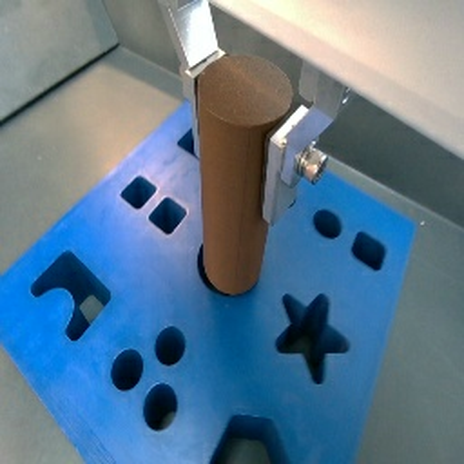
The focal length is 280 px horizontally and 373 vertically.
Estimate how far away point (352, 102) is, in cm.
29.9
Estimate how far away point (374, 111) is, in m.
0.291
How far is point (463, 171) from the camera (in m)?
0.267
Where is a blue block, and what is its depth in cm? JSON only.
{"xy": [171, 368], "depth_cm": 16.5}
